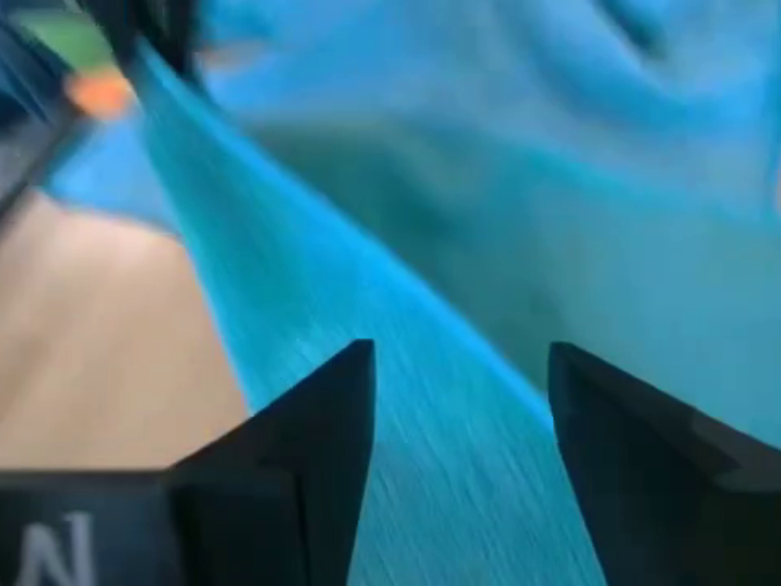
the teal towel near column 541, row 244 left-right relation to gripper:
Right
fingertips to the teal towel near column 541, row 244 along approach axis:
12.3 cm
